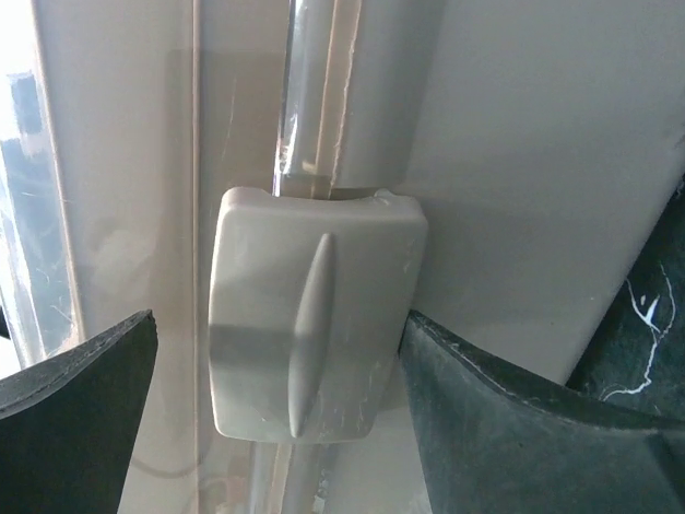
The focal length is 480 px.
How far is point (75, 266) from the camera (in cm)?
14.1
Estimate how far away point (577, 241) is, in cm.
13.6
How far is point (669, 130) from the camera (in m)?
0.120
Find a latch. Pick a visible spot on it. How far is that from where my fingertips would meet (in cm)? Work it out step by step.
Where the fingertips would meet: at (275, 317), depth: about 14.9 cm
Latch: at (315, 317), depth: about 12.7 cm
Forward = object depth - fingertip depth = 12.7 - 14.9 = -2.2 cm
Right of the fingertips: about 1.1 cm
Down from the fingertips: about -0.3 cm
Total distance = sqrt(forward^2 + right^2 + down^2) = sqrt((-2.2)^2 + 1.1^2 + (-0.3)^2) = 2.5 cm
